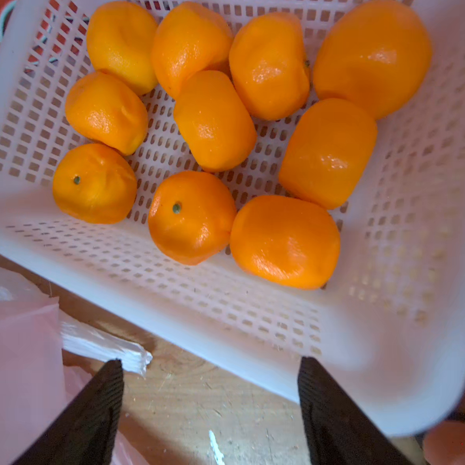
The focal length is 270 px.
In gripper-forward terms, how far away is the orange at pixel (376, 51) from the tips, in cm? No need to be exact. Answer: 14
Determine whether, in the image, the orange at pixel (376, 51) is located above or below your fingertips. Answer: Above
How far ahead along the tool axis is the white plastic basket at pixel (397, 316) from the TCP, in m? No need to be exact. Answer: 0.05
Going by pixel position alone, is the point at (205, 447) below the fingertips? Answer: Yes
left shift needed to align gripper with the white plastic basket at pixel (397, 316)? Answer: No
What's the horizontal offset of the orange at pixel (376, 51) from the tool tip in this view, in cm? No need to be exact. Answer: 10 right
